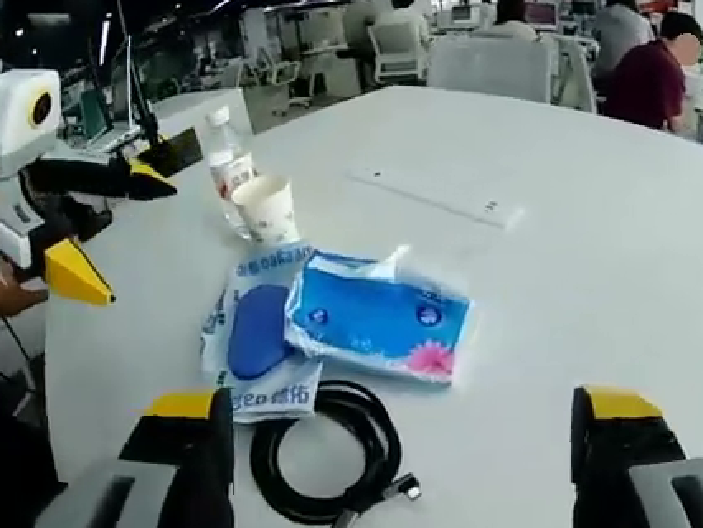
Input: Out of the paper cup and the blue tissue pack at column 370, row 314, which is the smaller object in actual size?
Output: the paper cup
Input: Seen from the camera, does the blue tissue pack have to move closer or farther to get over to the paper cup?
Output: farther
Input: In the photo, is the paper cup right or left of the blue tissue pack?
Output: left
Input: Picture-wise, does getting the blue tissue pack to the paper cup require moving it down or up?
Output: up
